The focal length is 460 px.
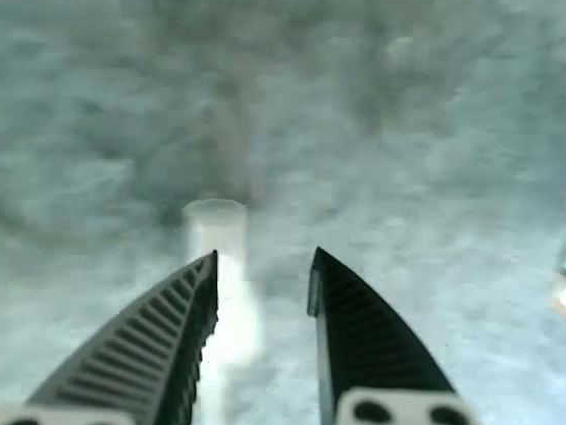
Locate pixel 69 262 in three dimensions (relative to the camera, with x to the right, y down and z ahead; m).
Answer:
(-0.056, 0.013, 0.120)

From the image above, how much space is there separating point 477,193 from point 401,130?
0.048 metres

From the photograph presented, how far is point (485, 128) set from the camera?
16.2cm

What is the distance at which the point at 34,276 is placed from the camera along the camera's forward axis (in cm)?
11.8

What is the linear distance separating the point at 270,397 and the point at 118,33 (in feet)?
0.449

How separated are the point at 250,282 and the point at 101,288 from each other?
0.045 metres

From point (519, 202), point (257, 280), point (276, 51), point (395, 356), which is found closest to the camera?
point (395, 356)

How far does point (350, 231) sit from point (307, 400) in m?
0.075

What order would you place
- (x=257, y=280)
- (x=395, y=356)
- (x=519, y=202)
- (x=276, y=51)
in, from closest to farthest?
(x=395, y=356), (x=276, y=51), (x=257, y=280), (x=519, y=202)

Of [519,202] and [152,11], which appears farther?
[519,202]

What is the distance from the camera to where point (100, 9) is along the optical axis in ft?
0.323

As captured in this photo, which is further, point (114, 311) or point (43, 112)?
point (114, 311)

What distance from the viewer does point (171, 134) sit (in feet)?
0.382

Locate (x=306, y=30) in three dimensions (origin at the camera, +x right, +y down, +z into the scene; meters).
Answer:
(0.006, -0.048, 0.120)

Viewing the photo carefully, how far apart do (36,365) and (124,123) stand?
0.246 ft

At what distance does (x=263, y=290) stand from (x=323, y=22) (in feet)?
0.273

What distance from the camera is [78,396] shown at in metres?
0.078

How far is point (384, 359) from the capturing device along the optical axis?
0.090 m

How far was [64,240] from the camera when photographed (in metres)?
0.117

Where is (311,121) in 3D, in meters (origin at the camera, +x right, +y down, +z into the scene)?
(0.008, -0.026, 0.132)

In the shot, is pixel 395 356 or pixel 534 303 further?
pixel 534 303

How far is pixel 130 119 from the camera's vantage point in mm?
111

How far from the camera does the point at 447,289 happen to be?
7.49 inches
